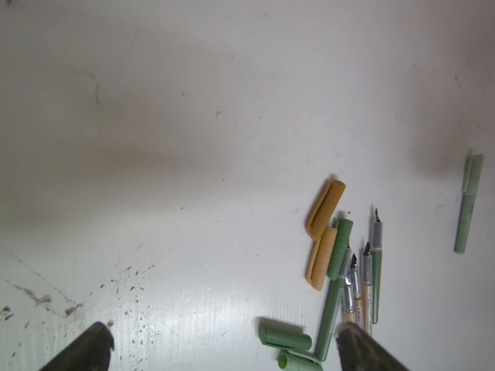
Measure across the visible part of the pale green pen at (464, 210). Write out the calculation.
True size ≈ 13.5 cm
Endpoints: (457, 253), (475, 155)
Size in pixels = √((475 − 457)² + (253 − 155)²) = 100 px
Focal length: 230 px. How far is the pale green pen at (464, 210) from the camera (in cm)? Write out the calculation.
Depth = focal length × true size ÷ size in pixels = 230 × 13.5 ÷ 100 = 31.1 cm
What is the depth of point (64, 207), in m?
0.142
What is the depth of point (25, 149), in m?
0.133
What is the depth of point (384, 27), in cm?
24.7
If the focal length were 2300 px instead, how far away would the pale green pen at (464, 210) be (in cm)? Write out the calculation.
Depth = focal length × true size ÷ size in pixels = 2300 × 13.5 ÷ 100 = 310.5 cm
